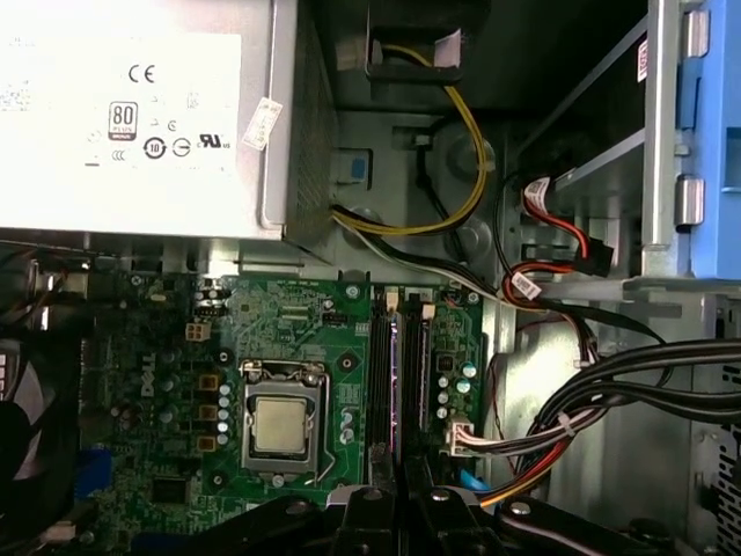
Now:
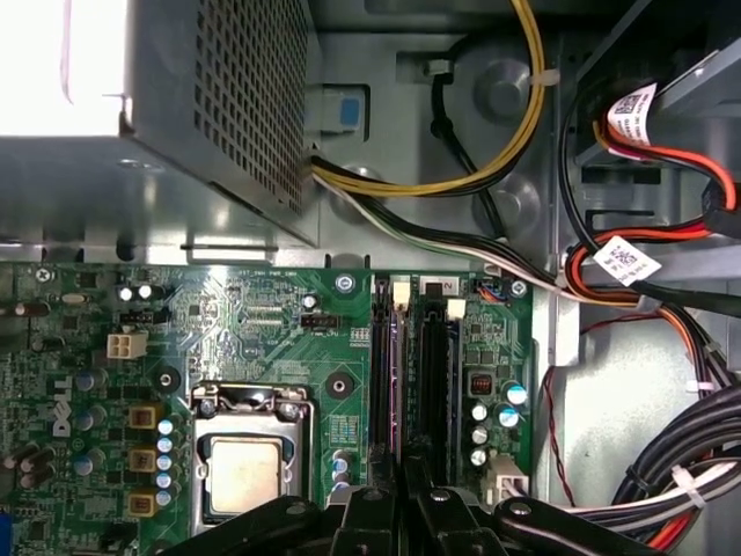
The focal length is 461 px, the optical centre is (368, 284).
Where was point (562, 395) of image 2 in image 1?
[503, 374]
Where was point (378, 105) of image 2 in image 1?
[378, 165]
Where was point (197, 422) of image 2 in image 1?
[246, 386]
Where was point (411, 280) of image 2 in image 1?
[399, 290]
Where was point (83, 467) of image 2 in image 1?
[165, 416]
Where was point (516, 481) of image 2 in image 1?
[466, 427]
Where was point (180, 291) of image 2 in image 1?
[234, 294]
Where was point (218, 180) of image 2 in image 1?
[300, 244]
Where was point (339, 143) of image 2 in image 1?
[350, 190]
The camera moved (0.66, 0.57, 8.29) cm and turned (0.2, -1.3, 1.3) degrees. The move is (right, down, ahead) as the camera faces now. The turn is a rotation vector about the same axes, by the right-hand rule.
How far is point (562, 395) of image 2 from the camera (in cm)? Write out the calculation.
Same point in image 1: (503, 374)
Lens distortion: small
Without the rotation = (503, 374) rotated by (-0.2, 1.3, -1.3) degrees = (517, 373)
Disparity in x = 517 - 562 = -45 px
Pixels from centre = 517 - 368 = 149 px
Depth = (focal length * move right - pixels from centre * move ahead) / disparity = (461 * 0.66 - 149 * 8.29) / (-45) = (304.26 - 1235.21) / (-45) = -930.95 / (-45) = 20.7 cm
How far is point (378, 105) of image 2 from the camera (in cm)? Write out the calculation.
Same point in image 1: (378, 165)
Lens distortion: small
Without the rotation = (378, 165) rotated by (-0.2, 1.3, -1.3) degrees = (386, 166)
Disparity in y = 166 - 105 = 61 px
Pixels from centre = 166 - 284 = -118 px
Depth = (focal length * move down - pixels from centre * move ahead) / disparity = (461 * 0.57 - (-118) * 8.29) / 61 = (262.77 - (-978.22)) / 61 = 1240.99 / 61 = 20.3 cm
